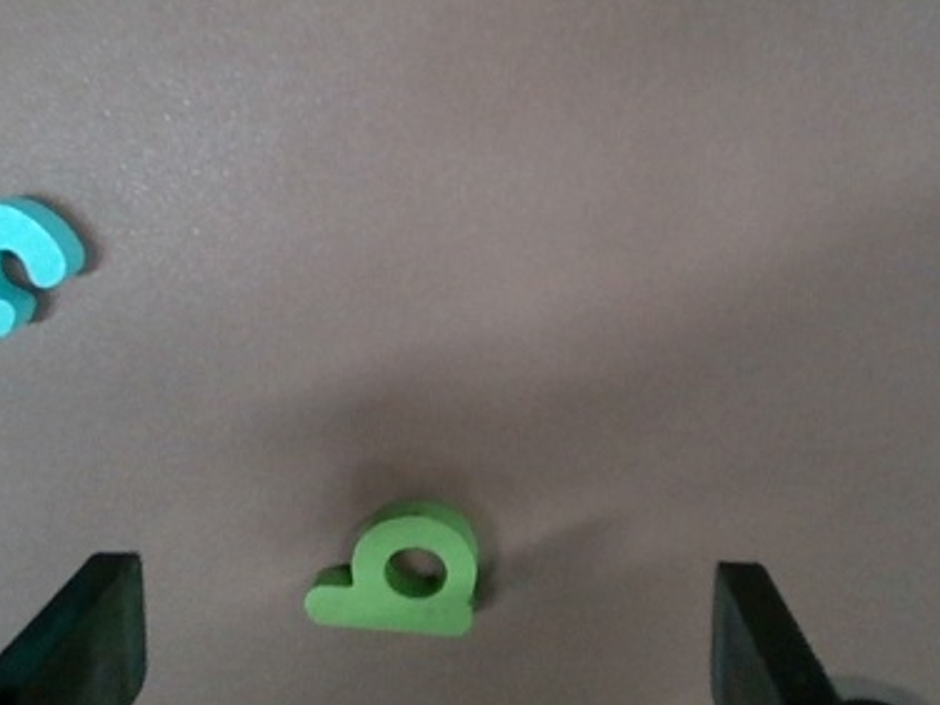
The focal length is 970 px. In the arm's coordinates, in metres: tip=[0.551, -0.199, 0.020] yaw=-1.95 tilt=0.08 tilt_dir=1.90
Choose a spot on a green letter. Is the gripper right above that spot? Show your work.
Green letter: at (403, 576)
Where the gripper would land: (441, 556)
Gap right in the image ≈ -0.008 m
Gap up in the image ≈ -0.007 m
Image right, in the arm's axes = (cos(yaw), sin(yaw)) = (cos(-1.95), sin(-1.95)) = (-0.370, -0.929)
Image up, in the arm's axes = (-sin(yaw), cos(yaw)) = (0.929, -0.370)
Move = gap right × image right + gap up × image up = -0.008 × (-0.370, -0.929) + (-0.007) × (0.929, -0.370) = (-0.004, 0.010) m
Target = tip + move = (0.551, -0.199) + (-0.004, 0.010) = (0.547, -0.189) m
Length of the move = √((-0.004)² + 0.010²) = 0.011 m
Lined up (within 0.02 m)? 0.011 < 0.02, so yes
